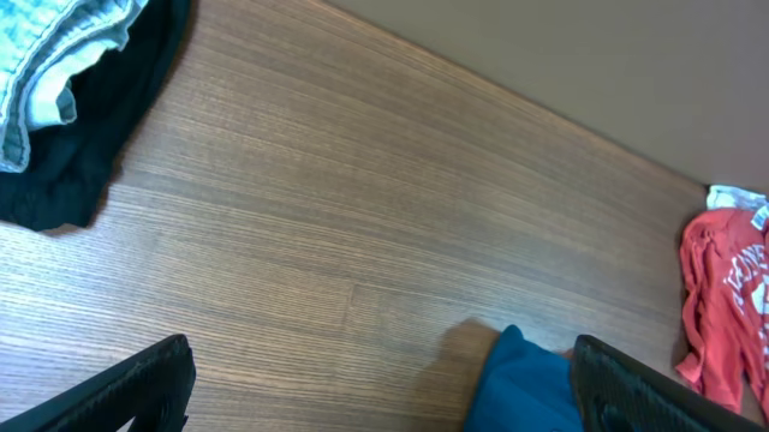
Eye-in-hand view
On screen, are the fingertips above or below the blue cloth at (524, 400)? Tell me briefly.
The fingertips appear above the blue cloth at (524, 400) in the picture.

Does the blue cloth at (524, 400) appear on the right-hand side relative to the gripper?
yes

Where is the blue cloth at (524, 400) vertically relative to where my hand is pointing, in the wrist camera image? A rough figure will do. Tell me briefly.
Target offset 9 inches down.

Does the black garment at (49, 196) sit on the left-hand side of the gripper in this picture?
yes

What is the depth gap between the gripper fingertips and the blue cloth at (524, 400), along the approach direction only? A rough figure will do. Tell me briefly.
Close to 7 inches.

